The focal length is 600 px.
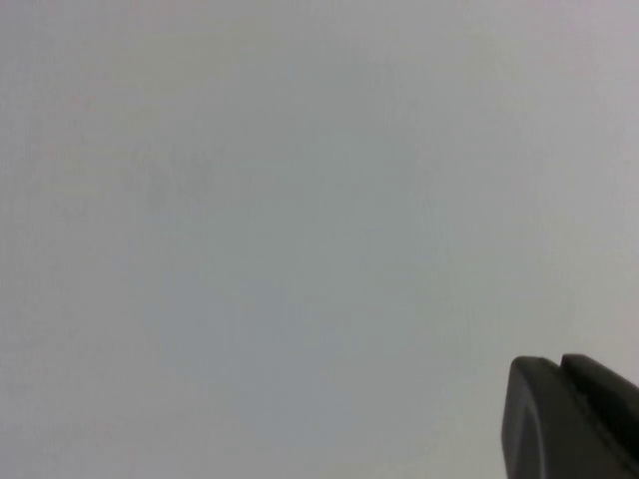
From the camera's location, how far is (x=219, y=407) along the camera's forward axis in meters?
0.517

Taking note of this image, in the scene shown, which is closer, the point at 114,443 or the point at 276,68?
the point at 276,68

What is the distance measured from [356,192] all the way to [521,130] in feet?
0.449

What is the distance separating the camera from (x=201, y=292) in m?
0.494

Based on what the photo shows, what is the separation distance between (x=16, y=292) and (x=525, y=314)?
0.417 m

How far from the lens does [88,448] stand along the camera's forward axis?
20.52 inches

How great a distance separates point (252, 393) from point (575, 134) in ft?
1.107

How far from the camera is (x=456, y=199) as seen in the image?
1.591 ft

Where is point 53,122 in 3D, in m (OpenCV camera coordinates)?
(-0.199, -0.096, 0.462)

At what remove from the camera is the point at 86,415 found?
515 mm

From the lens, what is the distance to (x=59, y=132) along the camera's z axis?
1.521 feet

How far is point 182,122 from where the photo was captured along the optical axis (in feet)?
1.525

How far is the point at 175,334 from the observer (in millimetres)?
501

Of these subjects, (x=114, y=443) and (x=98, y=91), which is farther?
(x=114, y=443)

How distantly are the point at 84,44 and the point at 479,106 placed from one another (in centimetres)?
30.2

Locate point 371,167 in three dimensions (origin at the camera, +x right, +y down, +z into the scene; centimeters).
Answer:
(4.4, -6.4, 47.7)

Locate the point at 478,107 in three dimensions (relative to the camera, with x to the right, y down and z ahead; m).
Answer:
(0.126, -0.109, 0.470)

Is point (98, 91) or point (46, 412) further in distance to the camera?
point (46, 412)

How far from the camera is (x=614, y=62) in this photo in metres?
0.465

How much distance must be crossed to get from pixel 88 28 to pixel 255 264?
0.216 metres

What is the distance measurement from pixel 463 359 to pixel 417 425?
0.072 metres
